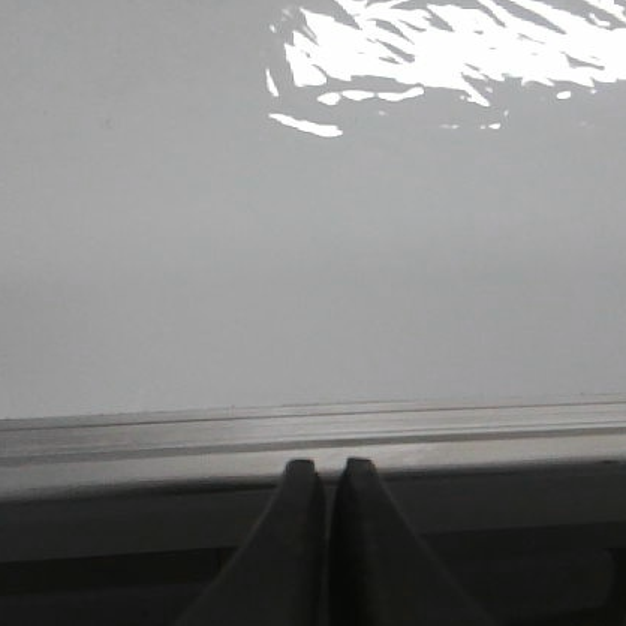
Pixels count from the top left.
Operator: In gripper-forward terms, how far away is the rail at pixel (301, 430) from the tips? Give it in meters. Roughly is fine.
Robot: Roughly 0.06 meters
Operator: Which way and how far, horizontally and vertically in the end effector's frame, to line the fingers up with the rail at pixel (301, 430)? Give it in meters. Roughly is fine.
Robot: 0.01 meters to the left, 0.02 meters down
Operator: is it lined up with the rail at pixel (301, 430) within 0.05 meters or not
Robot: Yes
